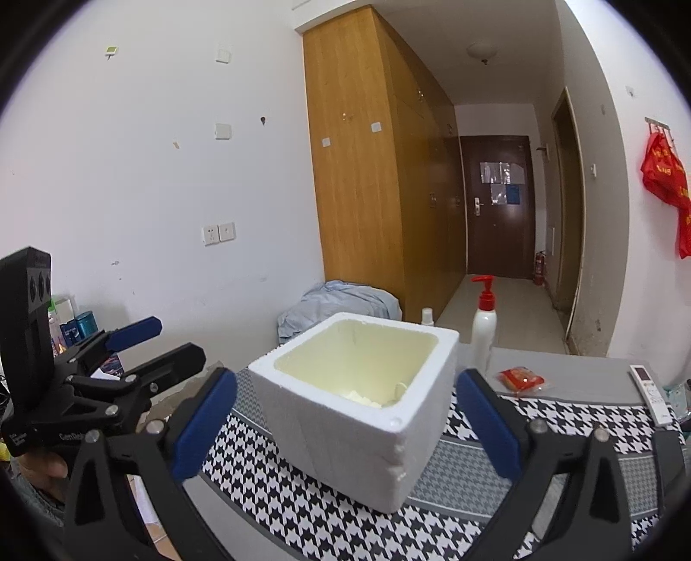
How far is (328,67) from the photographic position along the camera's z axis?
4.188 ft

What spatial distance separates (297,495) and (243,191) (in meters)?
1.322

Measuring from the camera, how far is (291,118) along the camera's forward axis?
137.9cm

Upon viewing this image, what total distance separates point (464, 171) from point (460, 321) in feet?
7.527

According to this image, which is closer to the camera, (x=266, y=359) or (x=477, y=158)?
(x=266, y=359)

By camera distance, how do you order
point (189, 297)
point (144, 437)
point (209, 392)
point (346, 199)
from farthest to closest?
point (346, 199) > point (189, 297) > point (209, 392) > point (144, 437)

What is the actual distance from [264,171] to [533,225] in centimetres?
342.3

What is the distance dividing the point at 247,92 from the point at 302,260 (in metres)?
1.110

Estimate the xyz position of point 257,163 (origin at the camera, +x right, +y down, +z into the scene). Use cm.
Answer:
(-47.9, -70.8, 125.5)

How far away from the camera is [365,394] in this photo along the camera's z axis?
39.2 cm

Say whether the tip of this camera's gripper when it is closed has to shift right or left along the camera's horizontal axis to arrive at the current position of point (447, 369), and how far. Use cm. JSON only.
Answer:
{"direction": "right", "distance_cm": 10.4}

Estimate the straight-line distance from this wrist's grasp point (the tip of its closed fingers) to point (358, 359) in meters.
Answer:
0.257

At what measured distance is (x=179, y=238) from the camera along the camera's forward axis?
38.55 inches

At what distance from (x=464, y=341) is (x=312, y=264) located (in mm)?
1311

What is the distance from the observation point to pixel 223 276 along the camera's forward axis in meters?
1.193

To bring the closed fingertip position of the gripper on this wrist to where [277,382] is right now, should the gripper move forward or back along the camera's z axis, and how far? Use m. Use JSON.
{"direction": "forward", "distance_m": 0.105}

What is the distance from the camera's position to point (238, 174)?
1.174m

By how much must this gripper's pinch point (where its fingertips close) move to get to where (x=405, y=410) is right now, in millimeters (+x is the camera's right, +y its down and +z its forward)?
(44, 52, 56)

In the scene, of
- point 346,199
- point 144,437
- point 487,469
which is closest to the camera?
point 144,437

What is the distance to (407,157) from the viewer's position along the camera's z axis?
146.0cm

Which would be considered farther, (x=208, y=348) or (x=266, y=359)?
(x=208, y=348)

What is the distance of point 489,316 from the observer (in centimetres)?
36.3

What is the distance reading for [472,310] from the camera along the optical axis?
2.447 meters

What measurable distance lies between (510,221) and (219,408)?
12.881 feet

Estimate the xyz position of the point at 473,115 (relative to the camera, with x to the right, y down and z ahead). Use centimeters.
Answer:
(181.1, -254.7, 280.7)

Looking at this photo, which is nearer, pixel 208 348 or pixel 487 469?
pixel 487 469

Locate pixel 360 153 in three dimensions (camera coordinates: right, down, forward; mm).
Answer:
(86, -830, 1408)
